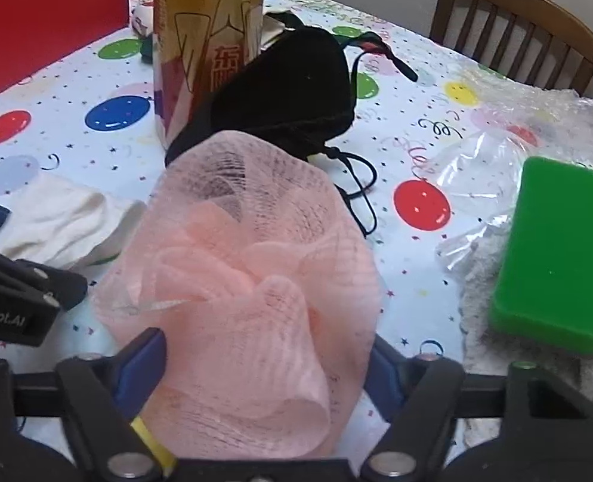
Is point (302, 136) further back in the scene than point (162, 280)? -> Yes.
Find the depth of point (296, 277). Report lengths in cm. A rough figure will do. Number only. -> 14
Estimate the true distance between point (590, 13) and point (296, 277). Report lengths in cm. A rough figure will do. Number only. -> 113
